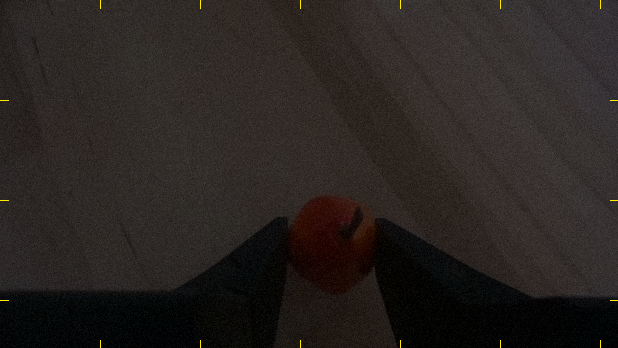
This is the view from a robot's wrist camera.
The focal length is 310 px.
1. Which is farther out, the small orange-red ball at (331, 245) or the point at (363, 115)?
point at (363, 115)
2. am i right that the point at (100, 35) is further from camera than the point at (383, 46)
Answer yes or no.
no
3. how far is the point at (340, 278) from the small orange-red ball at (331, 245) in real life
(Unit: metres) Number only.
0.012
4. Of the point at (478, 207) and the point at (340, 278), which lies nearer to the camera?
point at (340, 278)
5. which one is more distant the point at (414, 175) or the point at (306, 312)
point at (414, 175)
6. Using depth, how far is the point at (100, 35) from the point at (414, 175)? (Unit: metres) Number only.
0.148
